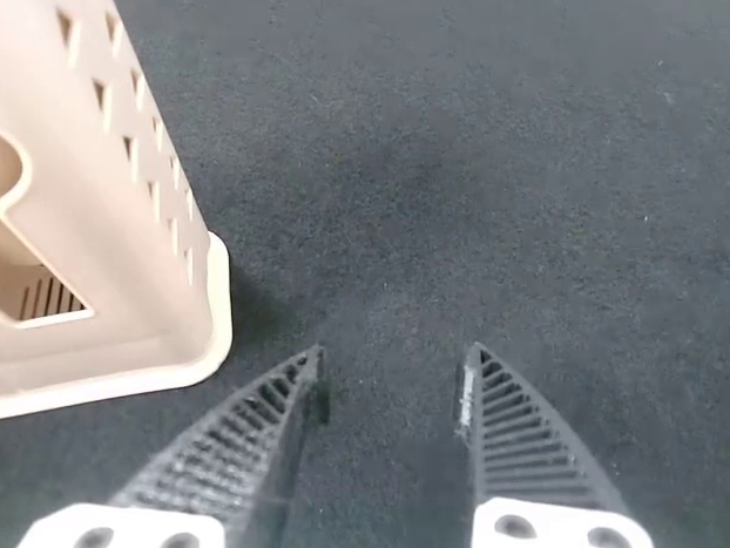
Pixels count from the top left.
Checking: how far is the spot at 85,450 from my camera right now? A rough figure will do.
18 cm
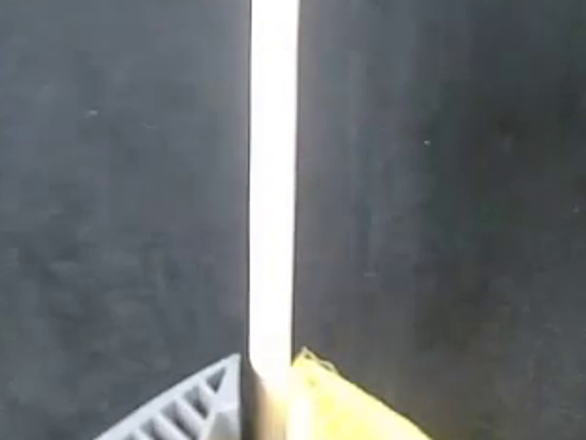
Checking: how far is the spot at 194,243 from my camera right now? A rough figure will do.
19 cm
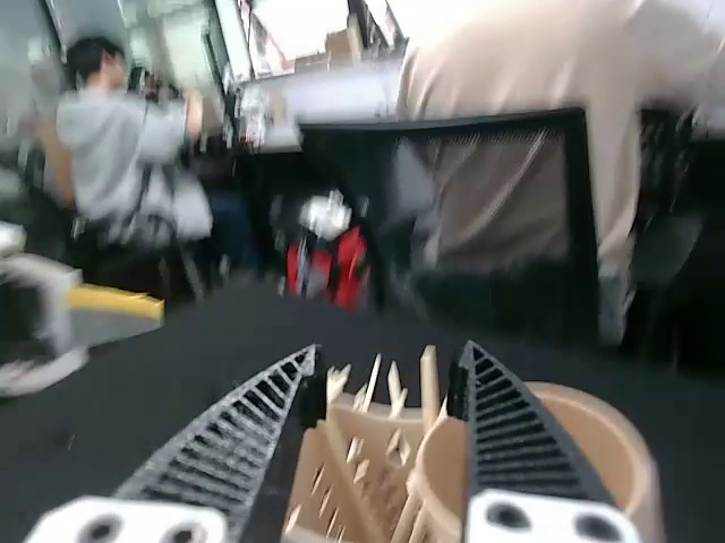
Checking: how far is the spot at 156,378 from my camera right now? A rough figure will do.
56 cm
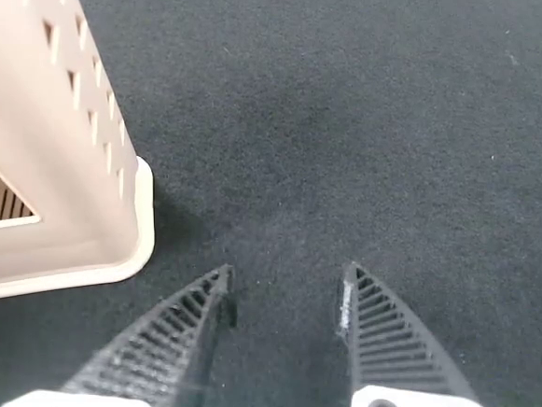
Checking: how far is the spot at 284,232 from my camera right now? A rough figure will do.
19 cm
